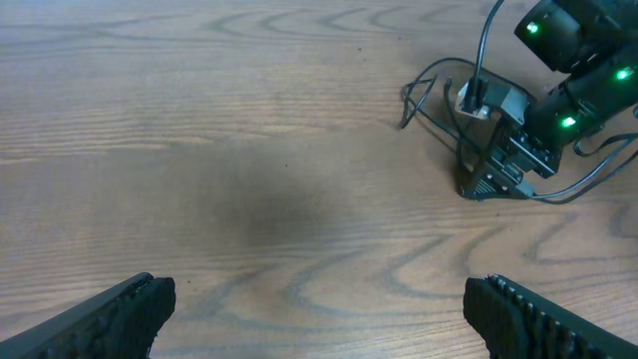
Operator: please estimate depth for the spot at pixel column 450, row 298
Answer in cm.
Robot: 37.1 cm.
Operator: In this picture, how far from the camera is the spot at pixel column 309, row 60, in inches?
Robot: Roughly 21.4 in.
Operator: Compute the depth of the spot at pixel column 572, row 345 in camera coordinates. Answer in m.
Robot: That's 0.061 m.
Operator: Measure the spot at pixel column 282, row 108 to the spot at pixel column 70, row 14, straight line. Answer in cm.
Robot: approx 42.2 cm
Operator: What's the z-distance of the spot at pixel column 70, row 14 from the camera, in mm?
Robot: Depth: 555 mm.
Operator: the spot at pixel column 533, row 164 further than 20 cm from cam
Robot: yes
